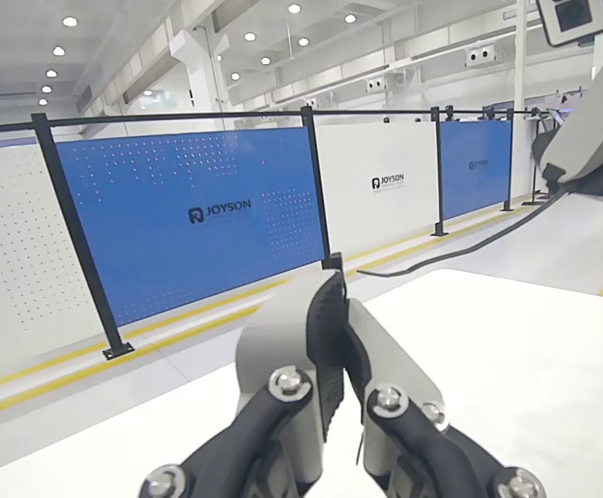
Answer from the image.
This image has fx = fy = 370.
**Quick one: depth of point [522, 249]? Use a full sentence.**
Along the camera's viewing axis, point [522, 249] is 2.58 metres out.

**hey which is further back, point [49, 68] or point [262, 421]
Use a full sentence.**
As for point [49, 68] and point [262, 421], the farther away is point [49, 68].

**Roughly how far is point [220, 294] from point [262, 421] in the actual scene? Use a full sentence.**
The 3D distance between point [220, 294] and point [262, 421] comes to 2.46 metres.

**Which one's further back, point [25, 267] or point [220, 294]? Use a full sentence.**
Out of point [25, 267] and point [220, 294], the one further from the camera is point [220, 294].

